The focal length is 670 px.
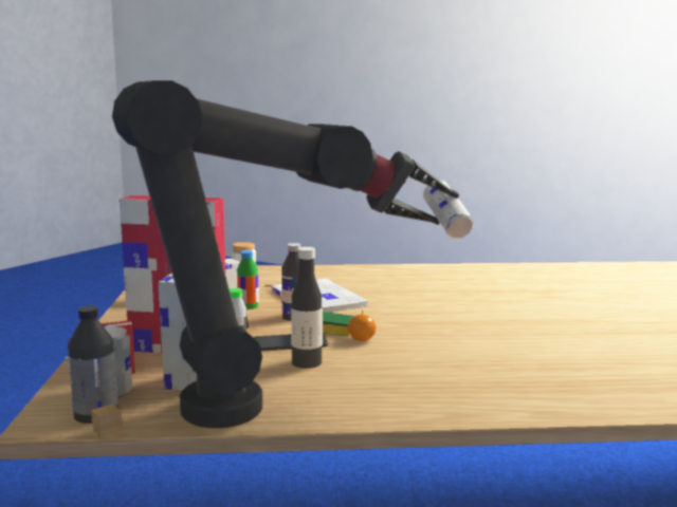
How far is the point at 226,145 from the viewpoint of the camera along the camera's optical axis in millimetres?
1008

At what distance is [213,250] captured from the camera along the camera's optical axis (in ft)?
3.369

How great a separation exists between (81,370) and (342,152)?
1.759 ft

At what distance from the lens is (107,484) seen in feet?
7.206

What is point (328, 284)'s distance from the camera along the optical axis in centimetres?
183.8

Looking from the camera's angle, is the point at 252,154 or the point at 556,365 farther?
the point at 556,365

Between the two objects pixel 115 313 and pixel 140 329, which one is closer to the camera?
pixel 140 329

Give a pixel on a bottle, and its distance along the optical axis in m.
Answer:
(249, 280), 1.646 m

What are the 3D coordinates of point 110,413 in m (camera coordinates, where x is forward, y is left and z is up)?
(1.035, 0.350, -0.246)

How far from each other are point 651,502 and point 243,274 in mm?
1500

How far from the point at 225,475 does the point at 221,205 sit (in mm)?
1255

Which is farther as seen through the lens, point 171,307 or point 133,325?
point 133,325

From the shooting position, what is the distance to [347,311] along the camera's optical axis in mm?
1659

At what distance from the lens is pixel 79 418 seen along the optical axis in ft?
3.529

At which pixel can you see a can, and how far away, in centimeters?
(449,212), 121.7 centimeters

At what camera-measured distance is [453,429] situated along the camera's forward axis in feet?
3.499

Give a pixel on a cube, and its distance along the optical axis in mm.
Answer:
[107,420], 1028 mm

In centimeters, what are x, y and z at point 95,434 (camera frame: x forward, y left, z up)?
(104.0, 37.4, -28.0)

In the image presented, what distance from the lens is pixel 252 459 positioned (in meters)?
2.352

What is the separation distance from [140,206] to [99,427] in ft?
1.498
